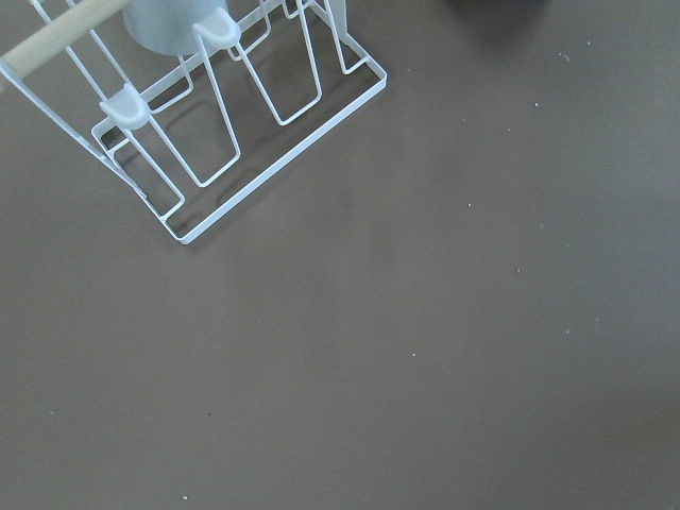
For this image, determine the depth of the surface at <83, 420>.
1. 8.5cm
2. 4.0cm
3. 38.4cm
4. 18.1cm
3. 38.4cm
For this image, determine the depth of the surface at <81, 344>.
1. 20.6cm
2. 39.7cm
2. 39.7cm
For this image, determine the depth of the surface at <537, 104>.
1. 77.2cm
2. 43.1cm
2. 43.1cm
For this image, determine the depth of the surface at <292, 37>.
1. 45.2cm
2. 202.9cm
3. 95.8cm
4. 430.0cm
1. 45.2cm
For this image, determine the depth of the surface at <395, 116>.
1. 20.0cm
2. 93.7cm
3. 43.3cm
3. 43.3cm
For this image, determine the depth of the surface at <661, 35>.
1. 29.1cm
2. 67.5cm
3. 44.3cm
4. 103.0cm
3. 44.3cm
